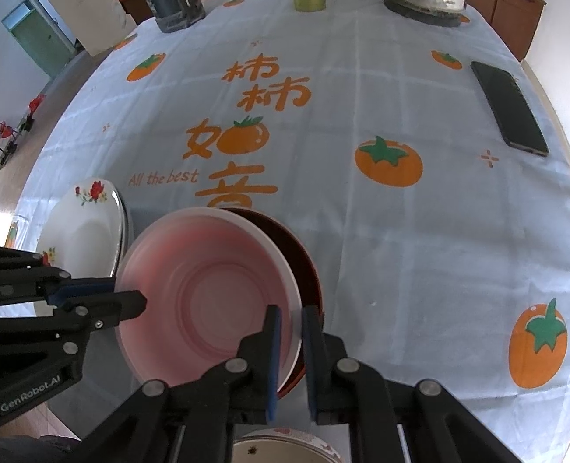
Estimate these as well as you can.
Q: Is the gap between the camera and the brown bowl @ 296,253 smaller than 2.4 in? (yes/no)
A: No
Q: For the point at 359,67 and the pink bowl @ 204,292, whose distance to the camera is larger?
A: The point at 359,67
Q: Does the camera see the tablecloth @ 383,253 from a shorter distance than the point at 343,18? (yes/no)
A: Yes
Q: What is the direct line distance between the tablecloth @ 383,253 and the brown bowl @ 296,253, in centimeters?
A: 8.9 cm
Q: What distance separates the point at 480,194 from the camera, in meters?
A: 0.201 m
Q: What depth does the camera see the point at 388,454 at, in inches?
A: 1.6 in
